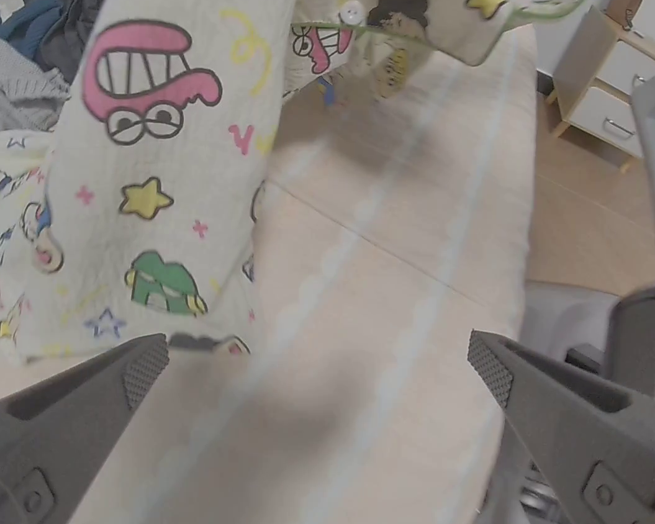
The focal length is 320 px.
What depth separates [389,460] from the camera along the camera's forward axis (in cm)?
19.0

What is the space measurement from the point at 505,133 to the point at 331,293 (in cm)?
29.4

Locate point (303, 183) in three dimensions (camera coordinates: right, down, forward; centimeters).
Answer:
(-2.1, -6.7, 27.3)

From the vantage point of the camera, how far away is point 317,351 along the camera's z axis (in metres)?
0.216

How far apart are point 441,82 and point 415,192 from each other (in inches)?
7.99

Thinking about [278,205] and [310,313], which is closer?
[310,313]

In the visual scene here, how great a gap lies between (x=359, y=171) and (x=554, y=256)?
0.824 metres

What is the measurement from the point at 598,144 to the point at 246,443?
62.82 inches

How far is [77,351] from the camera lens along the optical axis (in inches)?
7.14

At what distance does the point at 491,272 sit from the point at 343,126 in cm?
19.9

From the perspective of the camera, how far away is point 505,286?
256 millimetres

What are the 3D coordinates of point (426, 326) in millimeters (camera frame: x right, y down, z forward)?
(70, 48, 231)

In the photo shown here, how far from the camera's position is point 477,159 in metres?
0.312

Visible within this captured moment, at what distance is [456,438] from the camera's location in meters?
0.202

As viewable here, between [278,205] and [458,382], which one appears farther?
[278,205]

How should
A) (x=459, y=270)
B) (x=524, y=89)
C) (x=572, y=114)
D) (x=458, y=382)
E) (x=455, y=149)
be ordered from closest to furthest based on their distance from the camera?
(x=458, y=382) < (x=459, y=270) < (x=455, y=149) < (x=524, y=89) < (x=572, y=114)

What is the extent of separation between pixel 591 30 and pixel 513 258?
1.174m

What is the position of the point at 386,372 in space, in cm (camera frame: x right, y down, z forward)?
(3.8, 7.4, 21.4)

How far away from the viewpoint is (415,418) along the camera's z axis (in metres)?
0.203

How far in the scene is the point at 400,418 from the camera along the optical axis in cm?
20.2

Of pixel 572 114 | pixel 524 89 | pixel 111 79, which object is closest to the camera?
pixel 111 79

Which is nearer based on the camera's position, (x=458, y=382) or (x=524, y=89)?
(x=458, y=382)

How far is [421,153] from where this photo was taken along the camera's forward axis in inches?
11.99
